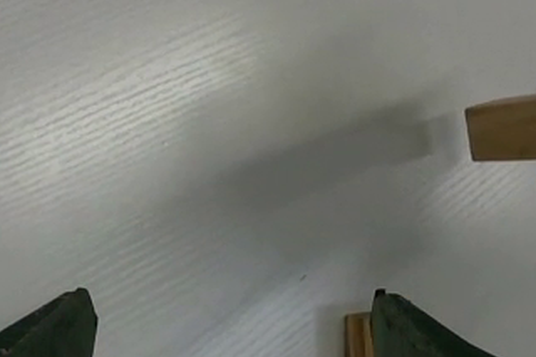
Question: For alignment with the block near (523, 128), what lateral step should the arm take?
Answer: Right by 13.8 centimetres

Question: Still short of the block near (523, 128) after the jaws advance 7 centimetres straight ahead? (yes/no)
Answer: Yes

